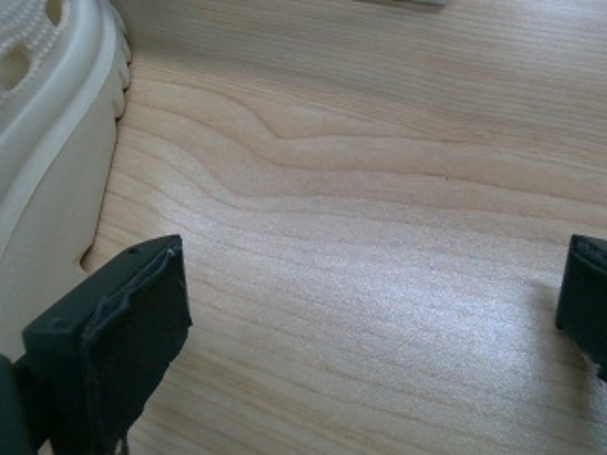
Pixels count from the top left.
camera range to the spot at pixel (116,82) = 159mm
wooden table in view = YES
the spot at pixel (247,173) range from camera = 138mm
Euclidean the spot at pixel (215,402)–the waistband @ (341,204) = can't see any waistband
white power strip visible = NO
